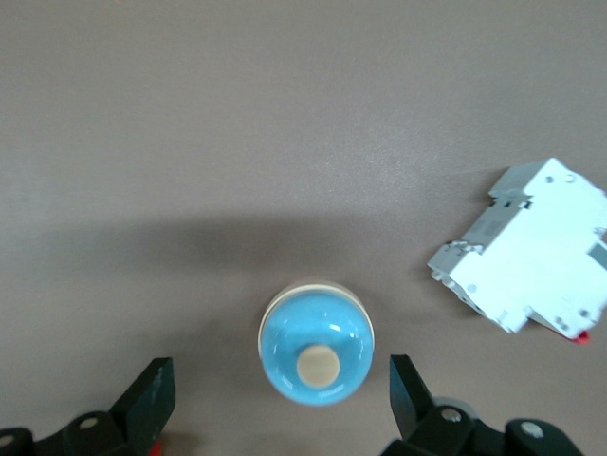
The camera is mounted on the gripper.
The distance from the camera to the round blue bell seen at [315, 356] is 17.1 cm.
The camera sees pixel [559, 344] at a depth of 20.7 cm.
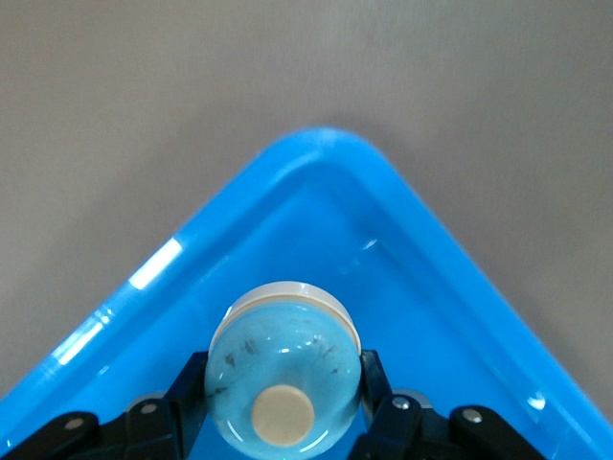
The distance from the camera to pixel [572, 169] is 19.0 cm.
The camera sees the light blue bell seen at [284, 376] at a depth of 11.9 cm.
